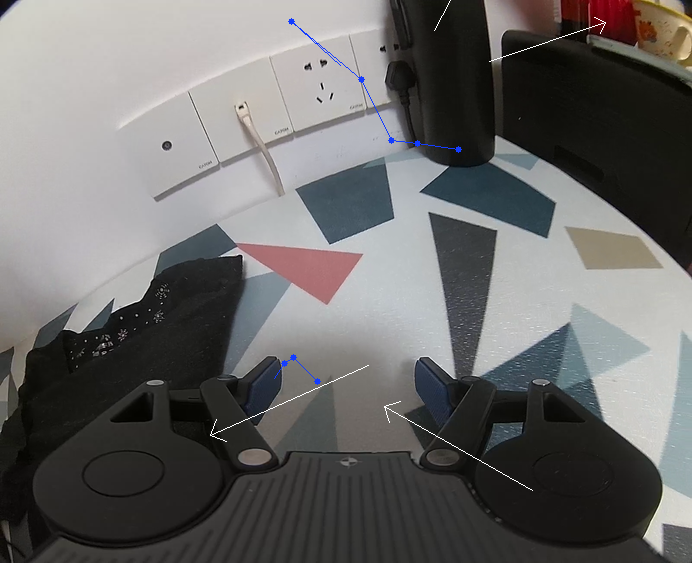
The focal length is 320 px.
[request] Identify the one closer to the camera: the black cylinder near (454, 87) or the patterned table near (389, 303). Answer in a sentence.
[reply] I'd say the patterned table.
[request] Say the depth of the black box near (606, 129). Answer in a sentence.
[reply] I'd say 202 millimeters.
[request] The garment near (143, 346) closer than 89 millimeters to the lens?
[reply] no
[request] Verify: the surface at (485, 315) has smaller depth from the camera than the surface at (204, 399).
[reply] no
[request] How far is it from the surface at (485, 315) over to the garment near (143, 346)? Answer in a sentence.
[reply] I get 241 millimeters.
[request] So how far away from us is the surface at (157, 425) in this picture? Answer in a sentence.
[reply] It's 61 millimeters away.
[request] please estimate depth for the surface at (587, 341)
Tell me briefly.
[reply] About 154 millimeters.
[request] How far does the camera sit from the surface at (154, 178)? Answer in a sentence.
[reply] It's 271 millimeters away.
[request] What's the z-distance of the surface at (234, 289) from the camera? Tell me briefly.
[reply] Looks like 230 millimeters.
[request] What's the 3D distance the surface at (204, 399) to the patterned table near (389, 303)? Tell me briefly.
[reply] Roughly 145 millimeters in a straight line.
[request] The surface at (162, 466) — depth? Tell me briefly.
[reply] 48 millimeters or so.
